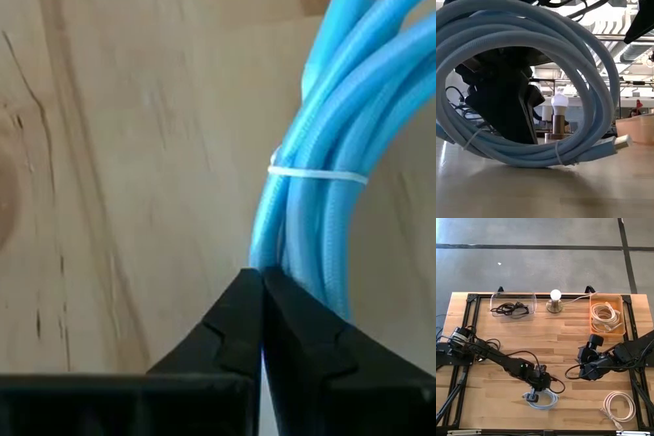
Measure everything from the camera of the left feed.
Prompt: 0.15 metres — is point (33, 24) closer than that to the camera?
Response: yes

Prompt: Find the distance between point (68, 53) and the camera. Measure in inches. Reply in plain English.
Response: Point (68, 53) sits 4.2 inches from the camera.

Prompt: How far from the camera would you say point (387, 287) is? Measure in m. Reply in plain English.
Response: In camera coordinates, point (387, 287) has a depth of 0.104 metres.

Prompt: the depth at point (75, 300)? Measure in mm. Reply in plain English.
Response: The camera sees point (75, 300) at a depth of 98 millimetres.

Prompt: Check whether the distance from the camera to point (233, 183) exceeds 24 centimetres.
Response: no

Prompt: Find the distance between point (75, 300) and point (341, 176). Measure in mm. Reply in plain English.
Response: distance from point (75, 300) to point (341, 176) is roughly 66 millimetres

